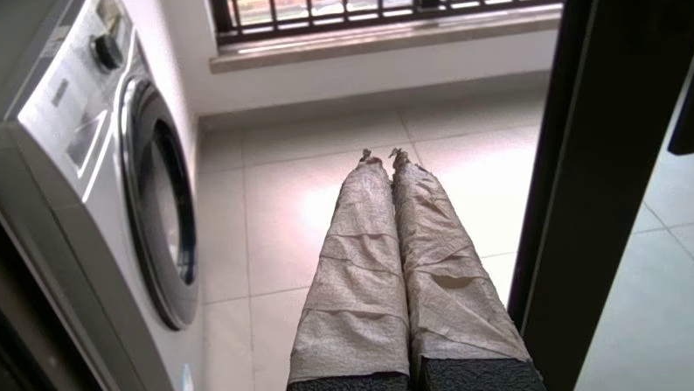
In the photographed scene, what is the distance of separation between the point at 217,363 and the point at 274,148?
0.873m

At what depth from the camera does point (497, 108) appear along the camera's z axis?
2127mm

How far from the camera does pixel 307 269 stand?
1.592 metres

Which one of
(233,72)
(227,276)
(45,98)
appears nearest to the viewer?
(45,98)

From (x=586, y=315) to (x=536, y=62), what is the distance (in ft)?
6.143

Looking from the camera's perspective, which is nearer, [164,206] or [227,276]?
[164,206]

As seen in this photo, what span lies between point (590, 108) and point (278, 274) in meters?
1.289

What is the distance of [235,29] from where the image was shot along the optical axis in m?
2.097

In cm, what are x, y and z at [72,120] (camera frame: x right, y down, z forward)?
(-35.7, -9.7, 72.9)

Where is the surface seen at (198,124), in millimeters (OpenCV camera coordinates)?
(-550, -260, 2100)

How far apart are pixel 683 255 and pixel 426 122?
36.75 inches

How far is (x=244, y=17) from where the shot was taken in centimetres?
210.0

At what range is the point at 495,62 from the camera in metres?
2.179

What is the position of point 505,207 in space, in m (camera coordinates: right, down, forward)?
(0.485, 0.040, 1.740)

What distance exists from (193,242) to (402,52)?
3.916 ft

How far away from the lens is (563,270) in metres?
0.481

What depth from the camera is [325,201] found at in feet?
5.904

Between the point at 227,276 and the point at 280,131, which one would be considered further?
the point at 280,131

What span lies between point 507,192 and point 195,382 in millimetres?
1104

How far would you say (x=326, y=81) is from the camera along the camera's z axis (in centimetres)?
211.0

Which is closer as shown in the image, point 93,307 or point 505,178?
point 93,307

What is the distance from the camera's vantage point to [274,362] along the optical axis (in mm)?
1368

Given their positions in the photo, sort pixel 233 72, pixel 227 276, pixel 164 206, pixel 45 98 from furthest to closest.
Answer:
1. pixel 233 72
2. pixel 227 276
3. pixel 164 206
4. pixel 45 98
